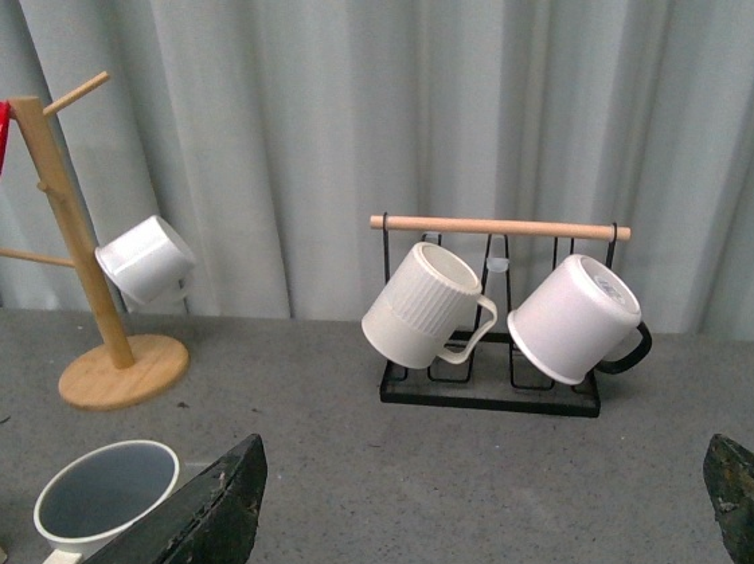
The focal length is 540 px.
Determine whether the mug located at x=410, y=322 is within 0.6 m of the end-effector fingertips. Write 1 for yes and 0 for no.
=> 1
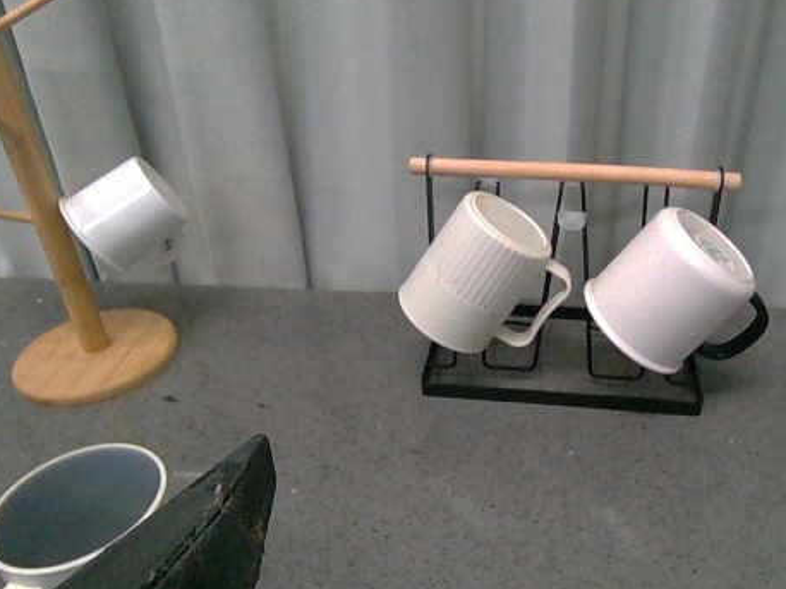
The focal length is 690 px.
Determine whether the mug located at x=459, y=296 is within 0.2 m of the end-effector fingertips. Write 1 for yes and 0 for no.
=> 0
